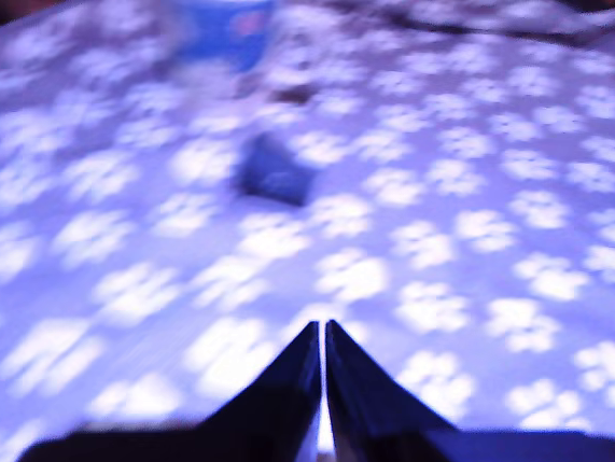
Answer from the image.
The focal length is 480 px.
**Of the two, the capsule seen at <275, 171> and the spot at <184, 318>, which one is farther back?**
The capsule seen at <275, 171>

**Camera-to-spot at <13, 100> range? No need to be exact. Spell it out.**
Eleven inches

**Please report the distance between the lens and the cup seen at <224, 9>. No need to be exact. Spell it out.**
Ten inches

**how far away is the spot at <262, 413> from the camera in this shot
No need to be exact. Spell it out.**
Three inches

**Next, the distance between the cup seen at <224, 9> and the capsule seen at <275, 171>. No need to be exact. Spell it out.**
Four inches

**Please report the distance between the lens and the spot at <571, 87>. No need to be exact. Spell it out.**
Fifteen inches

**From where the camera is, is the spot at <350, 430> the more distant one compared to the spot at <236, 163>? Answer yes or no.**
No

